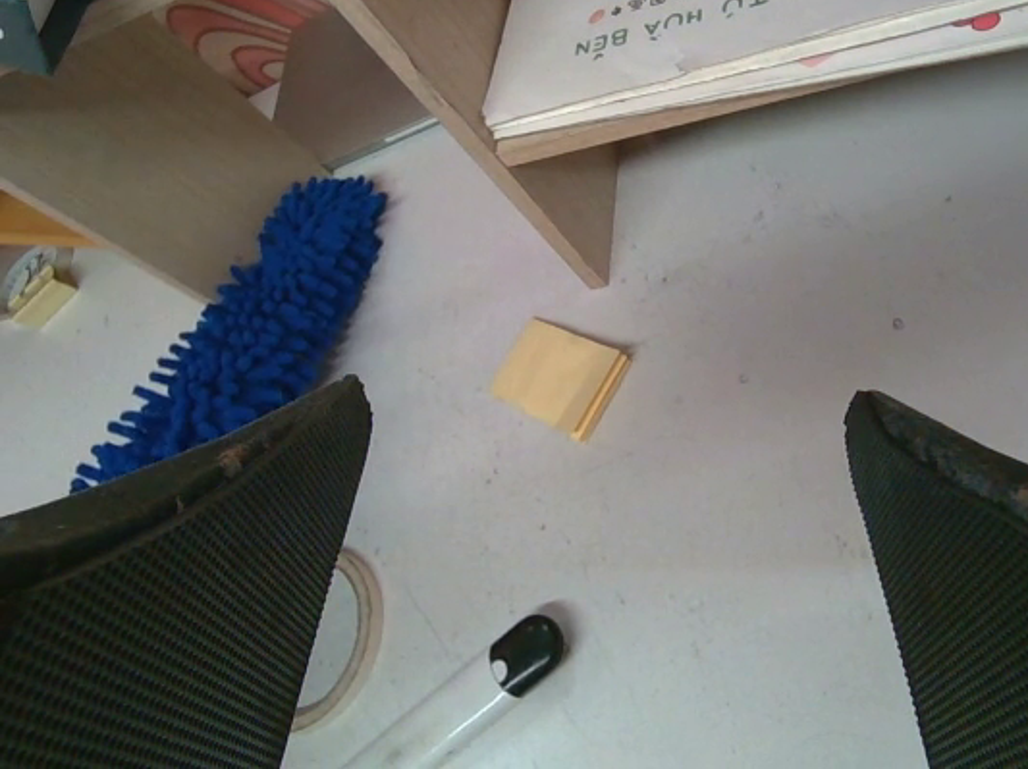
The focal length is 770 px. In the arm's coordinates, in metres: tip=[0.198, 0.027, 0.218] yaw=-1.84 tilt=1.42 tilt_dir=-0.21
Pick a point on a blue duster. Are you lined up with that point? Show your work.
Blue duster: pixel (259, 345)
Going straight down, the gripper lands at: (819, 596)
Error right in the picture ≈ -0.310 m
Error up in the picture ≈ 0.158 m
Picture right, in the arm's axes = (cos(yaw), sin(yaw)) = (cos(-1.84), sin(-1.84)) = (-0.266, -0.964)
Picture up, in the arm's axes = (-sin(yaw), cos(yaw)) = (0.964, -0.266)
Move = error right * picture right + error up * picture up = -0.310 * (-0.266, -0.964) + 0.158 * (0.964, -0.266) = (0.235, 0.257) m
New position = tip + move = (0.198, 0.027) + (0.235, 0.257) = (0.433, 0.284) m
Distance to move = sqrt(0.235^2 + 0.257^2) = 0.348 m
Lined up (within 0.02 m)? 0.348 >= 0.02, so no
